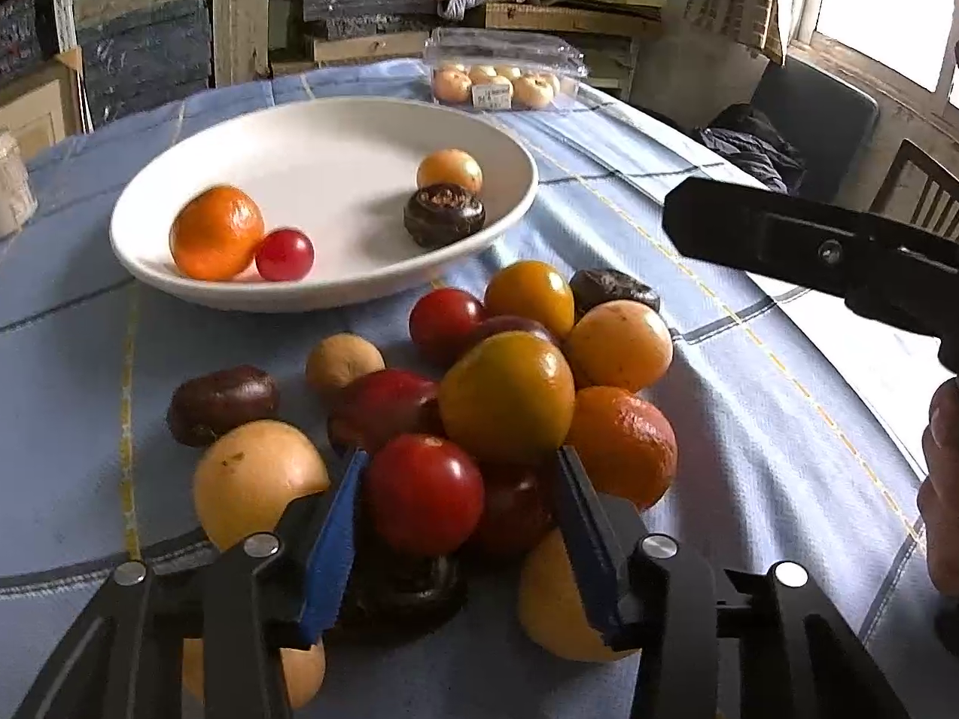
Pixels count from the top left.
- Reading the picture like a line of English text, which of the small red tomato at (424, 488) or the dark wrinkled fruit at (206, 406) would you reach last?
- The small red tomato
- If the photo were rotated 180 degrees, would the small red tomato at (424, 488) be to the left or right of the dark wrinkled fruit at (206, 406)?
- Left
